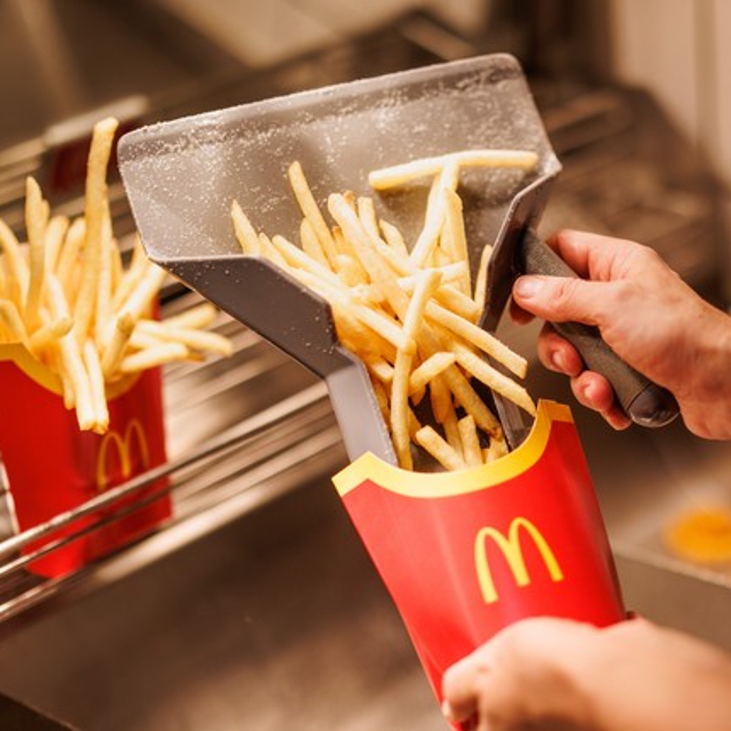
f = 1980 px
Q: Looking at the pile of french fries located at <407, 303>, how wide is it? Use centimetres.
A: 11.9 centimetres.
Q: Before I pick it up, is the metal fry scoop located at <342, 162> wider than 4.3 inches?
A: Yep.
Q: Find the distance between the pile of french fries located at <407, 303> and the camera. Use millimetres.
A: 884 millimetres.
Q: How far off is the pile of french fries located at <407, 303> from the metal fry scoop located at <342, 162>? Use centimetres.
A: 9.6 centimetres.
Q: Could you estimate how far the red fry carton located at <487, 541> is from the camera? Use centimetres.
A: 83.8 centimetres.
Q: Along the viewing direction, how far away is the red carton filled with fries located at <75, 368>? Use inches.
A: 37.2 inches.
